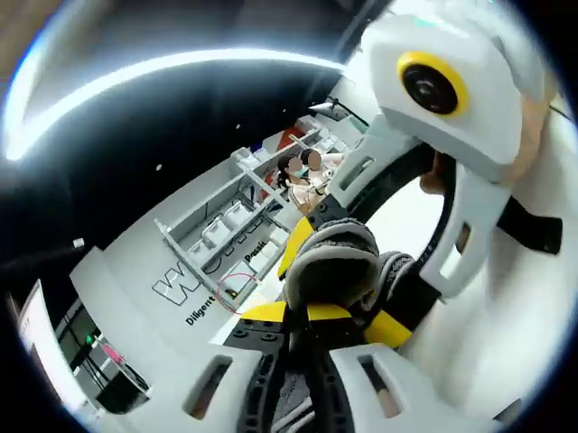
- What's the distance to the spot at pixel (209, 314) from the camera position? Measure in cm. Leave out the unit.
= 213
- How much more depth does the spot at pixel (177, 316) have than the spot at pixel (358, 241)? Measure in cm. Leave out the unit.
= 180
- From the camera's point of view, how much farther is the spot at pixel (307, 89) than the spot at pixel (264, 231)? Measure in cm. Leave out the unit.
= 68
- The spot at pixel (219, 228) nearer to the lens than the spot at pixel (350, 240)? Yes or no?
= no
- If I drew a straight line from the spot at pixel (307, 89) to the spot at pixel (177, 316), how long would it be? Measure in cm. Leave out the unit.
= 502
